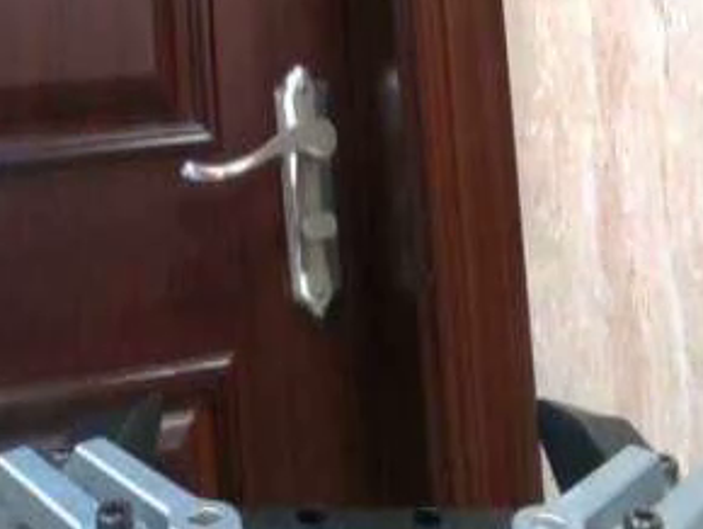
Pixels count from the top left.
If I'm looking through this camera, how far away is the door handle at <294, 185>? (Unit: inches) Maybe 23.9 in.
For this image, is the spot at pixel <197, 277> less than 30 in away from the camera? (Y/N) Y
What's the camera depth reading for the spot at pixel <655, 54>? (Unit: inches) The spot at pixel <655, 54> sits about 23.7 in away.
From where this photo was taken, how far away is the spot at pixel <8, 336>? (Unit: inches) The camera is 21.9 in from the spot at pixel <8, 336>.
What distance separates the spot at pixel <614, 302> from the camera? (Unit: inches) Maybe 23.2 in.
